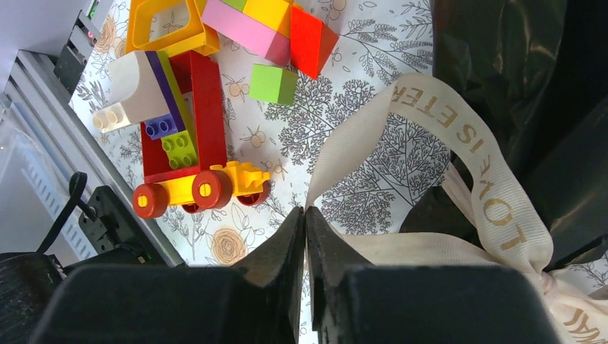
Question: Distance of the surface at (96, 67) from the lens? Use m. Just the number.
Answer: 0.329

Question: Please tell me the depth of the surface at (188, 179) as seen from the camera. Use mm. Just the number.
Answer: 232

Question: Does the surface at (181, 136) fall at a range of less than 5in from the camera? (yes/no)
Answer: No

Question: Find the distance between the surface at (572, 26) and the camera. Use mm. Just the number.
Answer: 98

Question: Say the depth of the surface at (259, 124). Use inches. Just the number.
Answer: 10.0

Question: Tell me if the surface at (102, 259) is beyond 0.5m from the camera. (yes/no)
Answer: No

